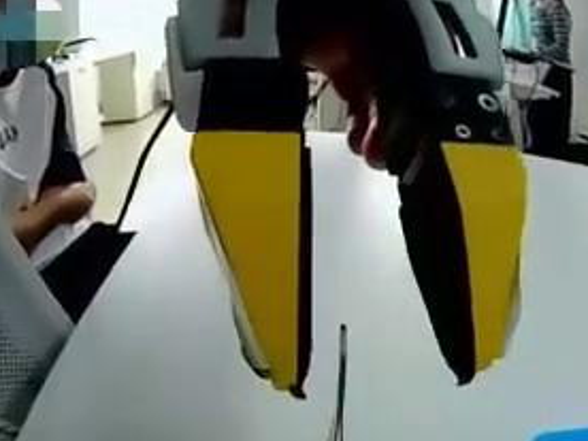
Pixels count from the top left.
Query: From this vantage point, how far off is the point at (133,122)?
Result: 406.5 cm.
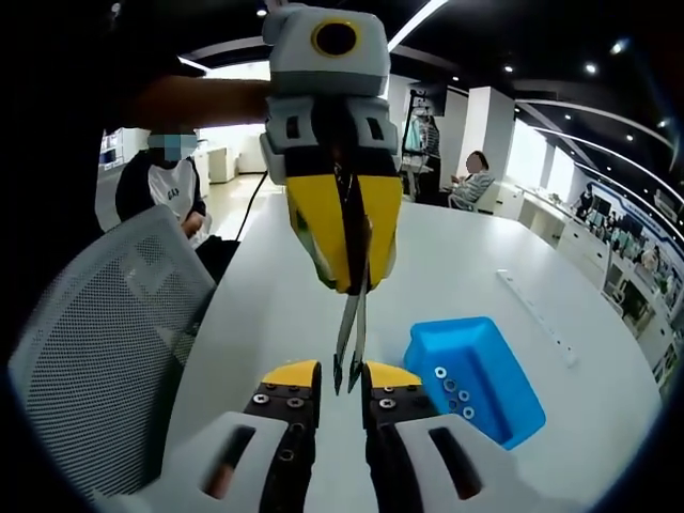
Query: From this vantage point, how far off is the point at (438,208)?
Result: 80.7 cm.
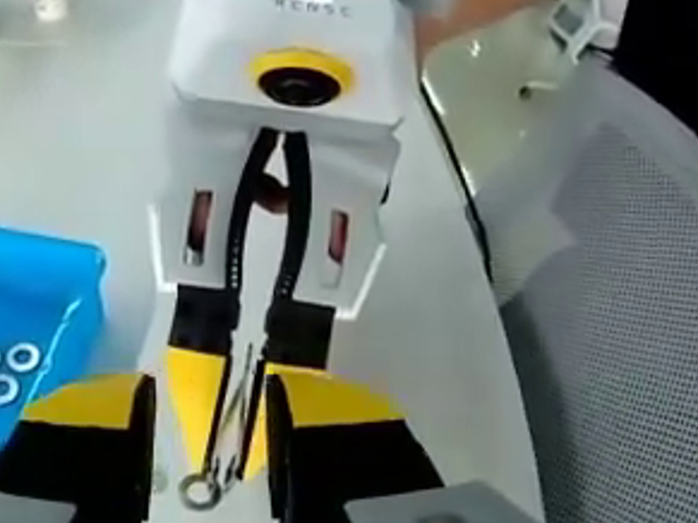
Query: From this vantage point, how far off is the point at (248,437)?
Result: 16.7 cm.
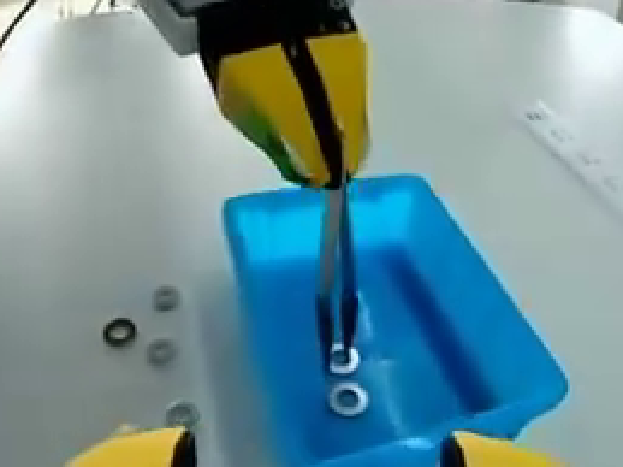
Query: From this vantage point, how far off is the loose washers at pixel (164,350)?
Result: 26.2 cm.
